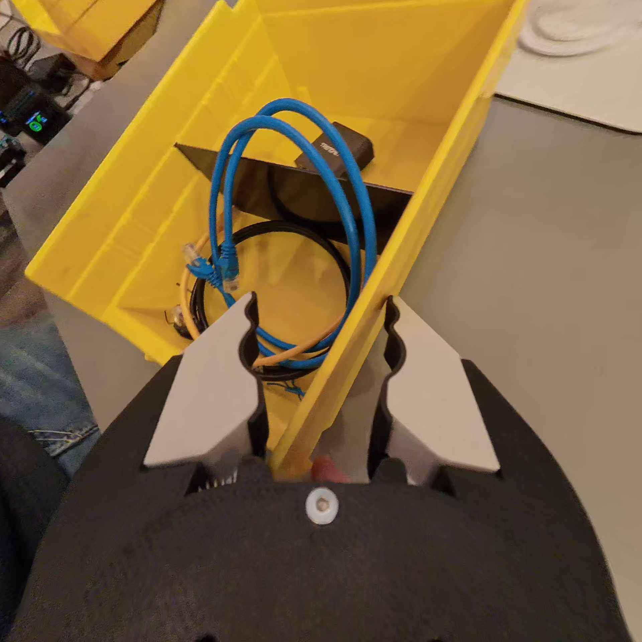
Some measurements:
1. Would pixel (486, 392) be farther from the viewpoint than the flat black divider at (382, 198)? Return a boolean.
False
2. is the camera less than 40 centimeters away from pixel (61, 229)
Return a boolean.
True
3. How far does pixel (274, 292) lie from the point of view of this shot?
23.0 centimeters
